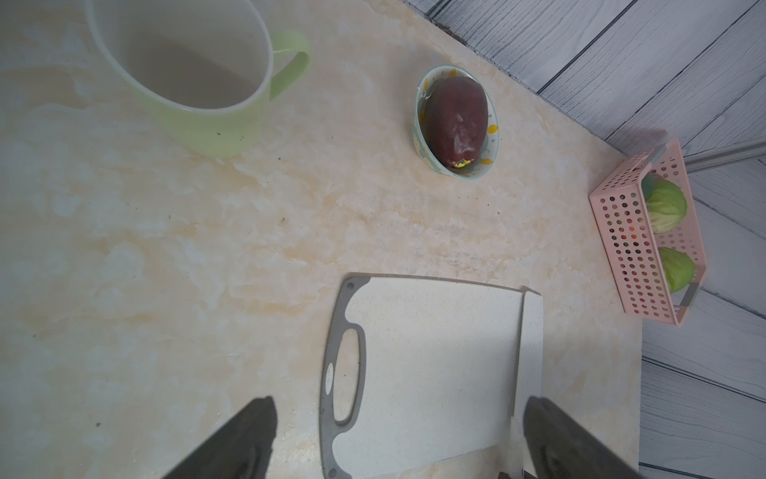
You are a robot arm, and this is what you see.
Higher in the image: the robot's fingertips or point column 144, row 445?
The robot's fingertips
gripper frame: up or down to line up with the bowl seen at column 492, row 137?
Up
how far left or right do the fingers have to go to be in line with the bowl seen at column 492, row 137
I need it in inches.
Right 5 inches
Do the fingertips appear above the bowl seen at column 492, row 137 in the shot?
No
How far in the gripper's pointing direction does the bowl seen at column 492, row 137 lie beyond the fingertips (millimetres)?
292 millimetres
